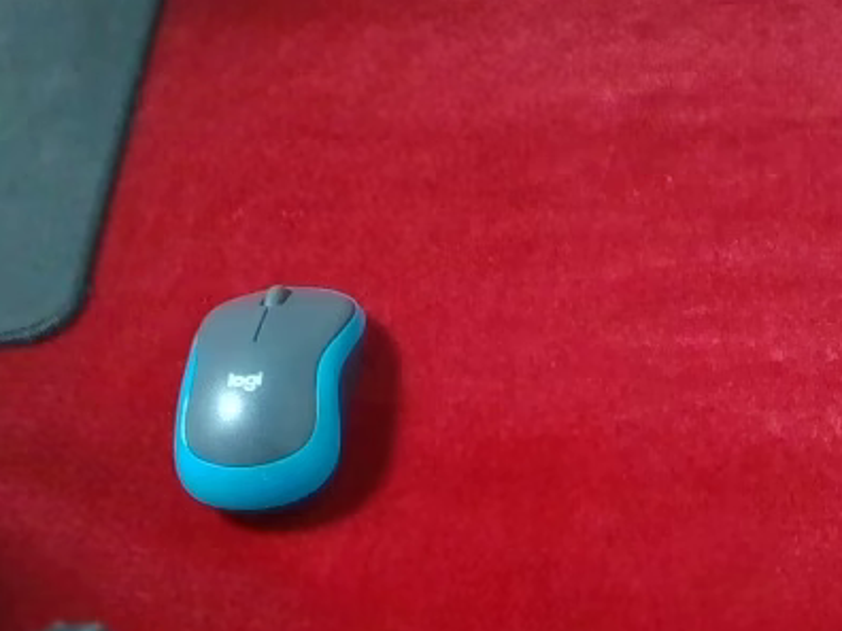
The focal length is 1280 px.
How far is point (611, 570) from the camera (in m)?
0.40
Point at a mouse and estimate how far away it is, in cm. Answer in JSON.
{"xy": [271, 355], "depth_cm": 42.5}
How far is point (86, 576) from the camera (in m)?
0.42
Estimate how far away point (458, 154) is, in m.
0.53
